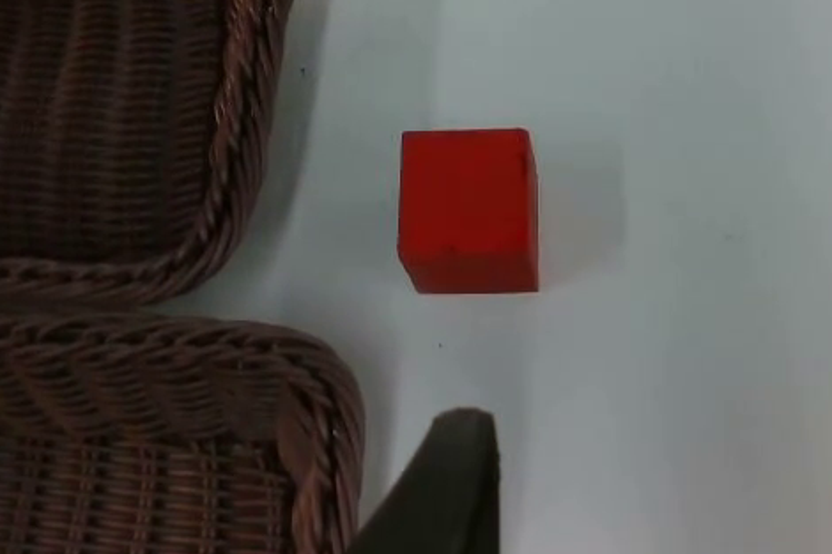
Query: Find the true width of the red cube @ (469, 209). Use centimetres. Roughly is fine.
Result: 5
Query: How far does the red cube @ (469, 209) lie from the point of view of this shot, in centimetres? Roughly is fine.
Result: 39
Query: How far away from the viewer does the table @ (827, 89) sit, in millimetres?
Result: 457
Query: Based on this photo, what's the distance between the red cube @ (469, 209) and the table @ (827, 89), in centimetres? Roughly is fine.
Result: 17
